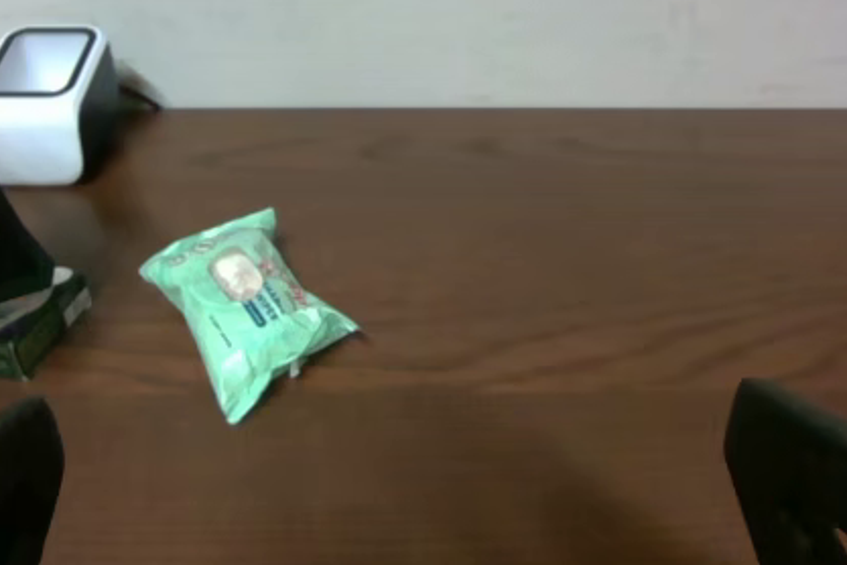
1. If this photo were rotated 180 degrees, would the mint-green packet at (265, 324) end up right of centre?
Yes.
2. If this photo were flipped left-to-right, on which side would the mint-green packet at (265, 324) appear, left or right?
Right.
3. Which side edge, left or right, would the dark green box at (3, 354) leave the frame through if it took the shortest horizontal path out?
Left.
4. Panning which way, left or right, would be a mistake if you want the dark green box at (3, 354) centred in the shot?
Right.
